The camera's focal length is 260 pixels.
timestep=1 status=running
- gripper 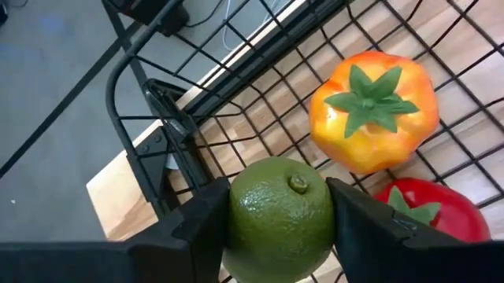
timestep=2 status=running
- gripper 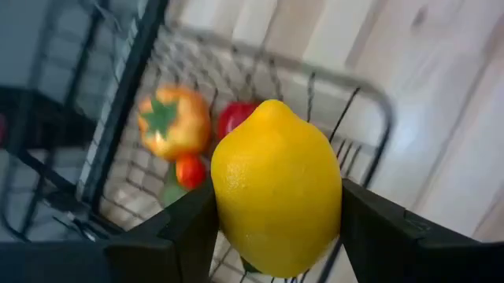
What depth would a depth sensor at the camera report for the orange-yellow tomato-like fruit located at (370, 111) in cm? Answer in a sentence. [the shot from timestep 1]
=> The distance between the lens and the orange-yellow tomato-like fruit located at (370, 111) is 14.6cm.
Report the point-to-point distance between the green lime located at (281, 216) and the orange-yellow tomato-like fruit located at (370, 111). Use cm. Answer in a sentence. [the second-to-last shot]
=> Taking depth into account, the green lime located at (281, 216) and the orange-yellow tomato-like fruit located at (370, 111) are 9.6cm apart.
